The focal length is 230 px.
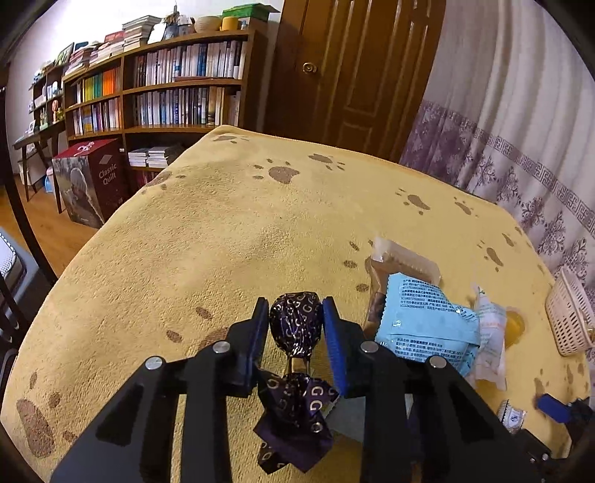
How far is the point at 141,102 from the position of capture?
949 mm

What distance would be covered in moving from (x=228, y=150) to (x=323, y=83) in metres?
1.042

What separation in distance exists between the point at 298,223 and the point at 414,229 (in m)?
0.164

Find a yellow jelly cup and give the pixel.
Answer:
[515, 327]

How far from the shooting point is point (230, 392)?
0.062 metres

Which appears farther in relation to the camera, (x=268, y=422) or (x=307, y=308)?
(x=307, y=308)

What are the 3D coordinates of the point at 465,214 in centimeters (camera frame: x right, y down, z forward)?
(33.2, -6.0, 35.7)

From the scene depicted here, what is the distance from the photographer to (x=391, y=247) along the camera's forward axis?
215mm

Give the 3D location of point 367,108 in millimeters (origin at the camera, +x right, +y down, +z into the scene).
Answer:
(401, -761, 1065)

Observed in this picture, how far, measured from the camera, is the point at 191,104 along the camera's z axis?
98.0 cm

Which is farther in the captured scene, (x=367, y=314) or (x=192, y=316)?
(x=367, y=314)

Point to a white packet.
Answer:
(491,334)

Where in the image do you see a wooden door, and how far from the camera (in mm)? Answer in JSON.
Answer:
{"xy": [353, 74], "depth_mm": 950}

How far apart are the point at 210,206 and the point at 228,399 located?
0.182 metres

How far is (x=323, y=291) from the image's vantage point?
18.2cm

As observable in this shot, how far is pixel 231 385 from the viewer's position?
62mm

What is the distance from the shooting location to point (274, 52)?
2.990 ft

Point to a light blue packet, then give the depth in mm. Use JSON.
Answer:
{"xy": [424, 320], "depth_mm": 127}

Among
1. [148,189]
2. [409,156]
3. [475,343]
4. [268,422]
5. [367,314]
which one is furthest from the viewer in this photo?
[409,156]

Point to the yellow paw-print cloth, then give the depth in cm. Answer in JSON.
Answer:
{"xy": [242, 223], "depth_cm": 21.5}

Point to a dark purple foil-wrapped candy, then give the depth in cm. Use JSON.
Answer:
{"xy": [296, 327], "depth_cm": 10.8}

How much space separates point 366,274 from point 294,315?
0.383 ft

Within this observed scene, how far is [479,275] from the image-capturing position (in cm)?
23.5
